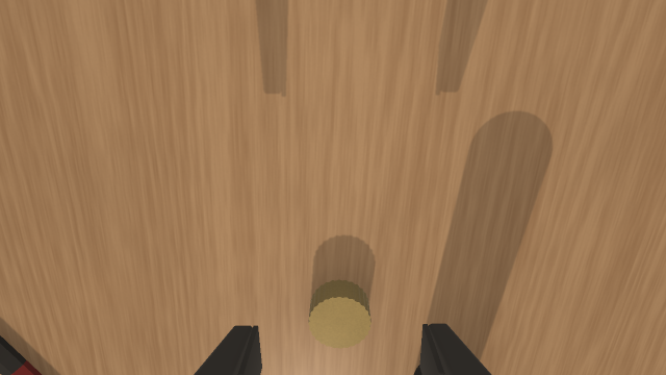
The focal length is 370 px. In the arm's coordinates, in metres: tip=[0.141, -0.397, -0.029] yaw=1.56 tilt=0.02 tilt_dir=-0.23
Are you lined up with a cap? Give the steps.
Cap: at (339, 314)
Where the gripper would land: (339, 270)
Gap right in the picture ≈ -0.001 m
Gap up in the picture ≈ -0.012 m
Picture right, in the arm's axes = (cos(yaw), sin(yaw)) = (cos(1.56), sin(1.56)) = (0.011, 1.000)
Picture up, in the arm's axes = (-sin(yaw), cos(yaw)) = (-1.000, 0.011)
Move = gap right * picture right + gap up * picture up = -0.001 * (0.011, 1.000) + (-0.012) * (-1.000, 0.011) = (0.012, -0.001) m
New position = tip + move = (0.141, -0.397) + (0.012, -0.001) = (0.153, -0.398) m
Length of the move = sqrt(0.012^2 + (-0.001)^2) = 0.012 m
Lined up (within 0.02 m)? 0.012 < 0.02, so yes
